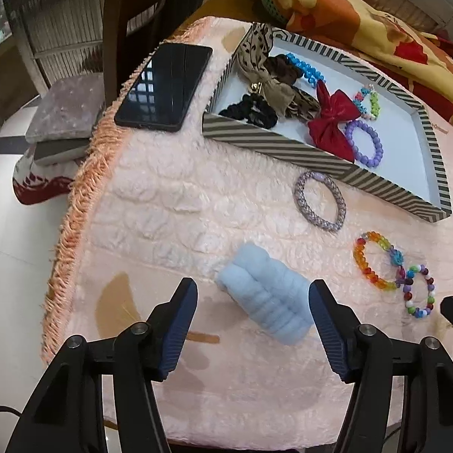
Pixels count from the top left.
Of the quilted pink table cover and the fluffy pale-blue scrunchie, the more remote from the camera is the quilted pink table cover.
